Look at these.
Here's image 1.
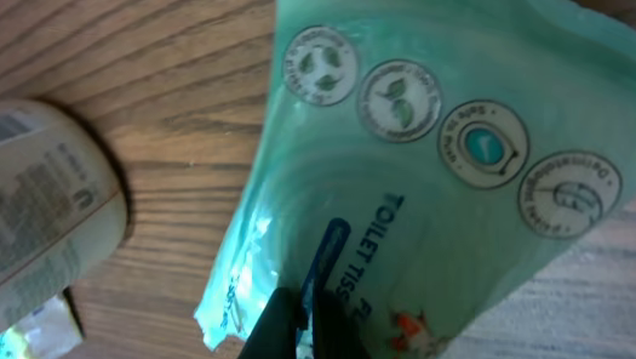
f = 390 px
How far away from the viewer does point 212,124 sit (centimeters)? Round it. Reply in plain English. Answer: Looking through the camera, point 212,124 is about 12 cm away.
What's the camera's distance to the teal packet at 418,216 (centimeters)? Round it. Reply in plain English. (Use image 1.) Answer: The depth of the teal packet at 418,216 is 8 cm.
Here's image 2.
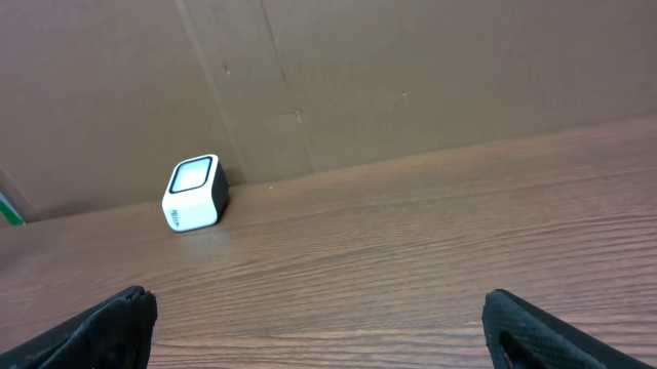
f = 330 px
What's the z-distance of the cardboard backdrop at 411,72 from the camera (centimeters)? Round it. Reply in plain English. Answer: The range from the camera to the cardboard backdrop at 411,72 is 55 cm.
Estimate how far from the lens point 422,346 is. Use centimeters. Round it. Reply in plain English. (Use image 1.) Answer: Looking through the camera, point 422,346 is about 8 cm away.
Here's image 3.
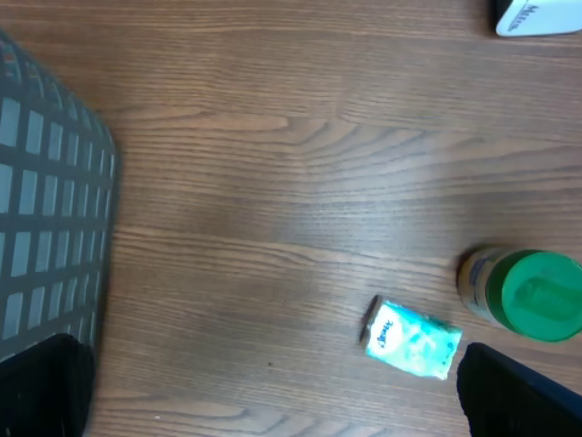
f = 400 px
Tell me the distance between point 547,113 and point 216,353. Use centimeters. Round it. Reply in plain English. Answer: Point 547,113 and point 216,353 sit about 39 cm from each other.
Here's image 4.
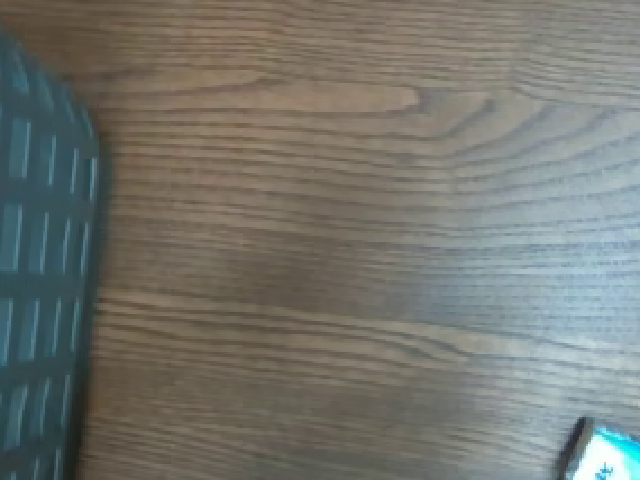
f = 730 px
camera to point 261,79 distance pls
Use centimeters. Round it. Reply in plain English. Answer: The camera sees point 261,79 at a depth of 40 cm.
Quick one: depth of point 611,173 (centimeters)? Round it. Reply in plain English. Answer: The distance between the lens and point 611,173 is 37 cm.
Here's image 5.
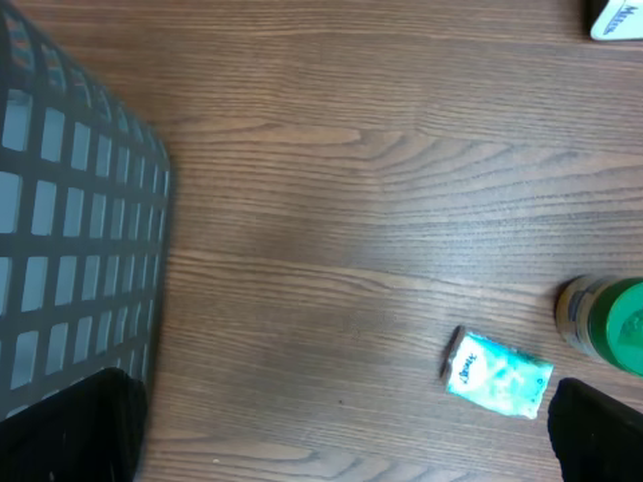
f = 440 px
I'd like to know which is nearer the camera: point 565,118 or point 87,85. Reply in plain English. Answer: Depth-wise, of point 565,118 and point 87,85, the nearer is point 87,85.
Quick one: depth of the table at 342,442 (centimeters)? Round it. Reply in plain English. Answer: The camera is separated from the table at 342,442 by 38 cm.
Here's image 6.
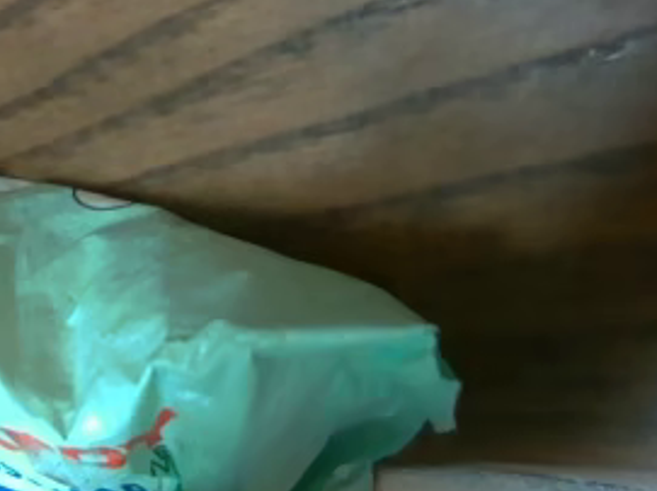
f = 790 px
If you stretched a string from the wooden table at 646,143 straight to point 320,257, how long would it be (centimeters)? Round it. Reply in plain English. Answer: The straight-line distance between the wooden table at 646,143 and point 320,257 is 3 cm.
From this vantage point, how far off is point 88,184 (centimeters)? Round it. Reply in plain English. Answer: The camera depth at point 88,184 is 10 cm.
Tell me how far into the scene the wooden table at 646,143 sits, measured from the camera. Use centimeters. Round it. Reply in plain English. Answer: The range from the camera to the wooden table at 646,143 is 7 cm.
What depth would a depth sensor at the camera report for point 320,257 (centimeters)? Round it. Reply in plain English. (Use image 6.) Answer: As far as I can tell, point 320,257 is 9 cm from the camera.
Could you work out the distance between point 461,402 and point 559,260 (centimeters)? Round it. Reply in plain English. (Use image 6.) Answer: A string stretched from point 461,402 to point 559,260 would measure 2 cm.
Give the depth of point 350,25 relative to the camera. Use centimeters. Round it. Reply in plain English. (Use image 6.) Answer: Point 350,25 appears at a camera distance of 8 cm.
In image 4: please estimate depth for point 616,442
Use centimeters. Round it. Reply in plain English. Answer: Point 616,442 appears at a camera distance of 33 cm.
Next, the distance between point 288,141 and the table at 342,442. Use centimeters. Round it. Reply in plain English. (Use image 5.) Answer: The direct distance between point 288,141 and the table at 342,442 works out to 27 cm.
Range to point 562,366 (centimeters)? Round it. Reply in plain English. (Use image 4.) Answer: Point 562,366 is at a depth of 36 cm.
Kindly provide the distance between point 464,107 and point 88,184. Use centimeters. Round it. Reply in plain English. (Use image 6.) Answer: The Euclidean distance from point 464,107 to point 88,184 measures 5 cm.
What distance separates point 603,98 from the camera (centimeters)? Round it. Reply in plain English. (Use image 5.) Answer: The estimated depth of point 603,98 from the camera is 36 cm.
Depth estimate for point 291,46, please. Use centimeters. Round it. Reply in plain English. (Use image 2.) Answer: Point 291,46 sits 56 cm from the camera.
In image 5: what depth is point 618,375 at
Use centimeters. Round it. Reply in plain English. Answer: Relative to the camera, point 618,375 sits at a depth of 35 cm.
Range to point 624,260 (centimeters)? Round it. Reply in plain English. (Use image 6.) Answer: Seen from the camera, point 624,260 lies at a depth of 8 cm.
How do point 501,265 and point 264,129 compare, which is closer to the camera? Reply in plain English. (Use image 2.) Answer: Of point 501,265 and point 264,129, the lower depth value goes to point 501,265.
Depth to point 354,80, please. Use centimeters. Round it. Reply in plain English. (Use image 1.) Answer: Looking through the camera, point 354,80 is about 7 cm away.
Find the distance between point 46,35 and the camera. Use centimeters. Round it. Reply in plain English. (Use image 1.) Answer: The estimated depth of point 46,35 from the camera is 12 cm.
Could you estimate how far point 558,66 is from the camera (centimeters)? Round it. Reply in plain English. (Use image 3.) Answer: Along the camera's viewing axis, point 558,66 is 38 cm out.
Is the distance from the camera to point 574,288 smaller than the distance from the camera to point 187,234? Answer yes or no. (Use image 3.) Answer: Yes
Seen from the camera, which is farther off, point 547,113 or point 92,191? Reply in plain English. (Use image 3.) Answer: Between point 547,113 and point 92,191, the greater distance from the camera belongs to point 547,113.
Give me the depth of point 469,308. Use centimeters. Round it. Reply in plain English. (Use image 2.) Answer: As far as I can tell, point 469,308 is 29 cm from the camera.
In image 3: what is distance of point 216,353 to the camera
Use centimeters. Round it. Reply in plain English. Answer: From where the picture was taken, point 216,353 is about 38 cm away.
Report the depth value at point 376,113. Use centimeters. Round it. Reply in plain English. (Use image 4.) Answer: The camera depth at point 376,113 is 39 cm.
